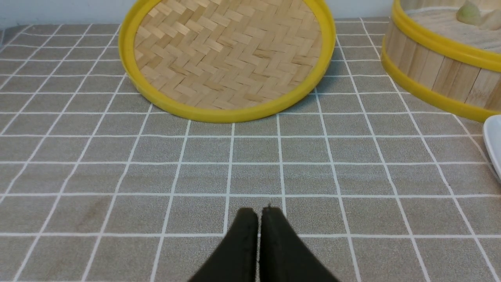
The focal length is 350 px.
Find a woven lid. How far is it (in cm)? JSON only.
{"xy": [227, 58], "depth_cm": 43.6}
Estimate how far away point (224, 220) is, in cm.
27.8
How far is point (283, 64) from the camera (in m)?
0.42
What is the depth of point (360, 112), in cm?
38.7
